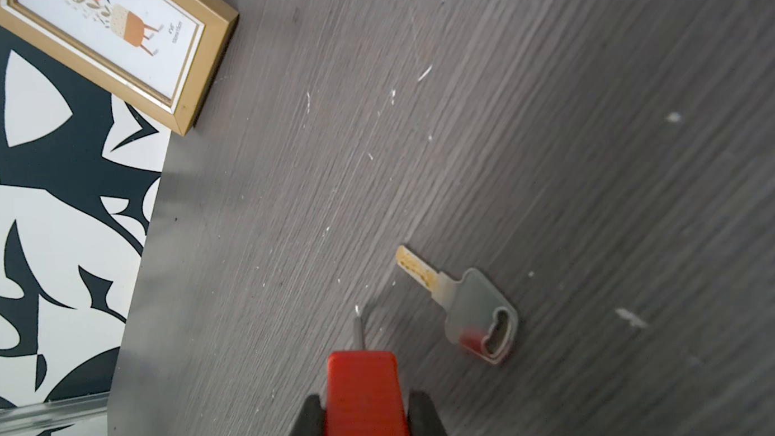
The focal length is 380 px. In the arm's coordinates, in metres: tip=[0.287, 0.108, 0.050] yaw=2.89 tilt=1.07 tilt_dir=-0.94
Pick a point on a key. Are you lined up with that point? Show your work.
Key: pixel (481, 315)
Going straight down, the gripper lands at: (466, 379)
Gap right in the picture: about 0.006 m
Gap up in the picture: about 0.019 m
Picture right, in the arm's axes = (cos(yaw), sin(yaw)) = (cos(2.89), sin(2.89)) = (-0.969, 0.249)
Picture up, in the arm's axes = (-sin(yaw), cos(yaw)) = (-0.249, -0.969)
Move = gap right * picture right + gap up * picture up = 0.006 * (-0.969, 0.249) + 0.019 * (-0.249, -0.969) = (-0.011, -0.017) m
New position = tip + move = (0.287, 0.108) + (-0.011, -0.017) = (0.276, 0.091) m
Length of the move = sqrt((-0.011)^2 + (-0.017)^2) = 0.02025 m
Lined up (within 0.02 m)? 0.02025 >= 0.02, so no
